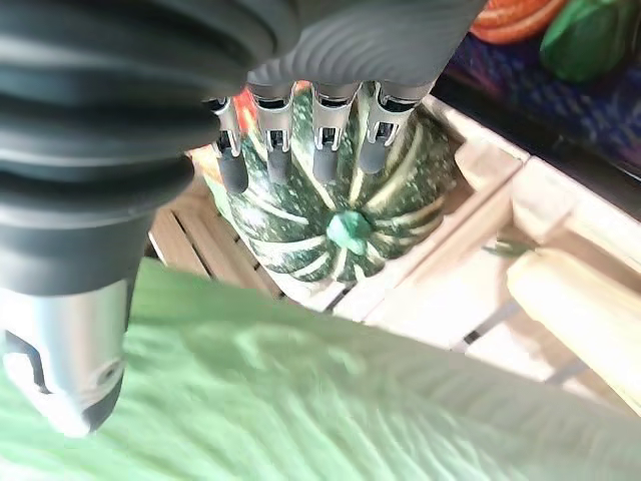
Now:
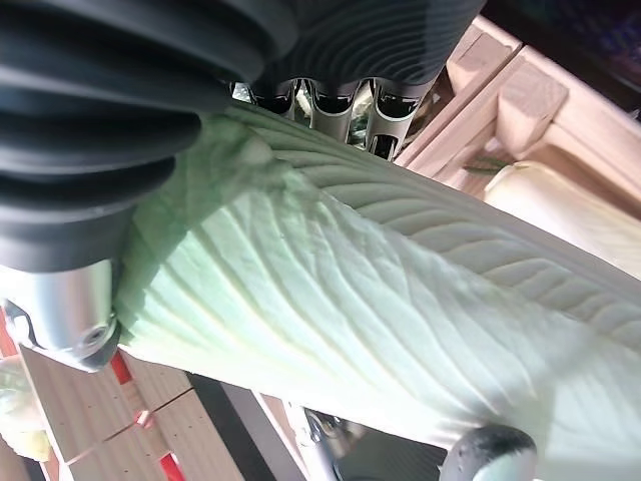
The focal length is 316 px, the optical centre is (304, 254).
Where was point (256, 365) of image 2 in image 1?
out of view
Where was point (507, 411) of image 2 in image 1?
out of view
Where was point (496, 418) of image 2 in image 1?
out of view
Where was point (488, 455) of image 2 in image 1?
out of view
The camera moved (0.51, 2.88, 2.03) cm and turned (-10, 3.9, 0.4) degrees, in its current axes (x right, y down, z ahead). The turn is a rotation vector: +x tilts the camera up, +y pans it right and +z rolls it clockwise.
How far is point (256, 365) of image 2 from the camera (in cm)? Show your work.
Same point in image 1: out of view, so can't triangulate
Depth ~ 9.4 cm
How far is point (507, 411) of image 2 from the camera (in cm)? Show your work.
Same point in image 1: out of view, so can't triangulate
Depth ~ 8.9 cm
